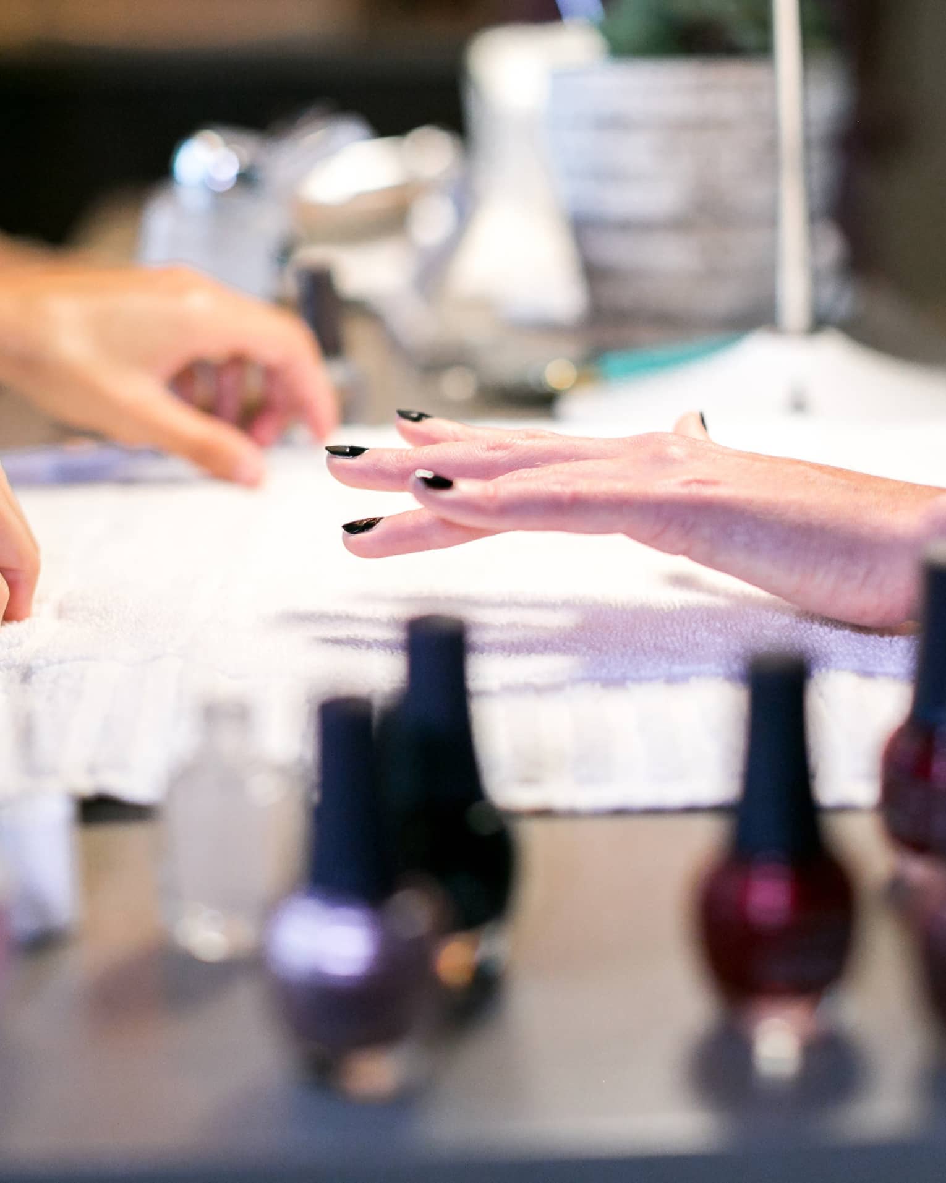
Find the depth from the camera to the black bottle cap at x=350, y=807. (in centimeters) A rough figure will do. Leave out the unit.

48

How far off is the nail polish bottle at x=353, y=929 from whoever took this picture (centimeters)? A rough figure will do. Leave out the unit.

47

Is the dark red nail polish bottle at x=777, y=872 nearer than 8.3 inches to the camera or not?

no

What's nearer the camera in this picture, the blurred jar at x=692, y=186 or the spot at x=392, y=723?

spot at x=392, y=723

